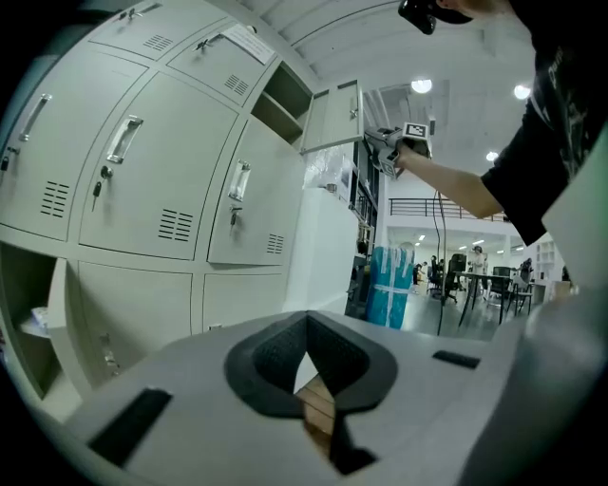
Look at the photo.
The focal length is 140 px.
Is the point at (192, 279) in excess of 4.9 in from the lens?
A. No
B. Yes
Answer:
B. Yes
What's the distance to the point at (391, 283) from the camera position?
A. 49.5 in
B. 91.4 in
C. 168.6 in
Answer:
A. 49.5 in
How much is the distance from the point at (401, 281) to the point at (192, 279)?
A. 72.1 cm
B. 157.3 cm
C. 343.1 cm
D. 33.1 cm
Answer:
B. 157.3 cm
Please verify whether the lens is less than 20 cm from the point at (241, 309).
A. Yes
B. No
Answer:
B. No
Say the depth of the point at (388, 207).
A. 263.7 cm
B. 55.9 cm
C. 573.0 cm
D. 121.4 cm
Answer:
C. 573.0 cm
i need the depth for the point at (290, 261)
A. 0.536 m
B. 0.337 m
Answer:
A. 0.536 m
